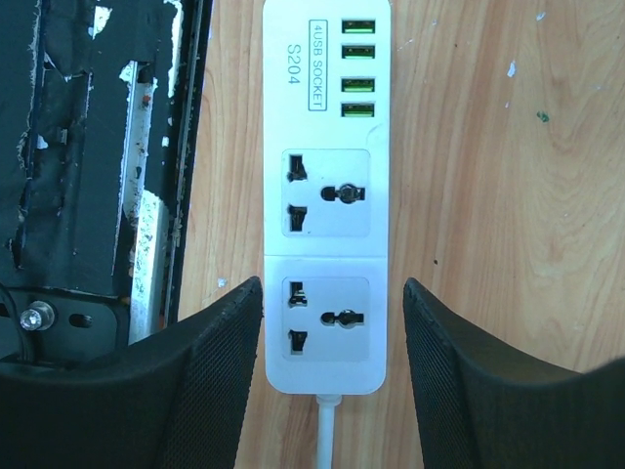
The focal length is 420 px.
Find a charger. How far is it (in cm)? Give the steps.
Position in the image: (327, 36)
Endpoints: (264, 234), (388, 234)
Span in pixels = 388 - 264 = 124 px
Real span: about 4.8 cm
Depth = focal length * real span / span in pixels = 420 * 4.8 / 124 = 16.3 cm
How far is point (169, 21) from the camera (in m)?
0.188
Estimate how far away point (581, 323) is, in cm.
19.5
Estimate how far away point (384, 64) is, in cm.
15.8
